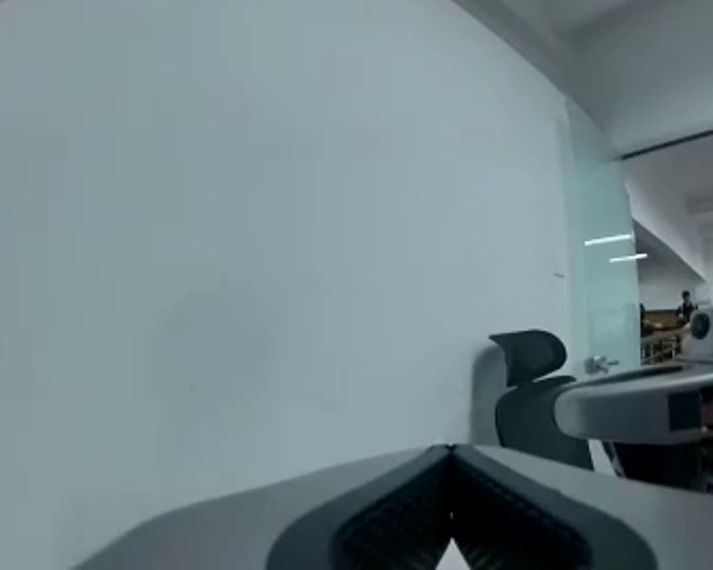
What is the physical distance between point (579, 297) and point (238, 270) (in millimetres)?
1376

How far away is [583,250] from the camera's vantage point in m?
1.263

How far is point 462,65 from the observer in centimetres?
105.8

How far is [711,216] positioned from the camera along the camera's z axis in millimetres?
3713

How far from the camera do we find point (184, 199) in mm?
657

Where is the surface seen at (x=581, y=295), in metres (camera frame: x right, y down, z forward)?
(1.021, 0.047, 1.232)

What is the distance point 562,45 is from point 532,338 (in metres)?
2.437

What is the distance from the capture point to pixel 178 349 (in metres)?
0.627

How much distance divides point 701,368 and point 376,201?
2.631ft

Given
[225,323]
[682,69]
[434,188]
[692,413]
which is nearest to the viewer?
[692,413]

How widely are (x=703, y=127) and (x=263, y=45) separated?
2.393m

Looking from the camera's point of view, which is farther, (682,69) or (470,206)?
(682,69)

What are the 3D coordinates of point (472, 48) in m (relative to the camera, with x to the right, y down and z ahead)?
(0.416, -0.993, 1.100)

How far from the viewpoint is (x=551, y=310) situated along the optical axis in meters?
1.158

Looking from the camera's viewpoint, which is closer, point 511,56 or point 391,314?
point 391,314

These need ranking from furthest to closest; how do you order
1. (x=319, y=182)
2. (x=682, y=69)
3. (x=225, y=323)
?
(x=682, y=69) > (x=319, y=182) > (x=225, y=323)

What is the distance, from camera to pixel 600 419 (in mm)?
122

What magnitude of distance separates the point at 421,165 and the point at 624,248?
149.2 cm

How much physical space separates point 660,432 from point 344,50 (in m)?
1.078

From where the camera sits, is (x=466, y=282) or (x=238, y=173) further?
(x=466, y=282)

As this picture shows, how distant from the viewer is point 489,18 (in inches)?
57.20

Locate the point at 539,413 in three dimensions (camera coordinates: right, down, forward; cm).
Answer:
(52.1, 38.9, 80.4)

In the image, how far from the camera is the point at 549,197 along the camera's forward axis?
4.061 feet
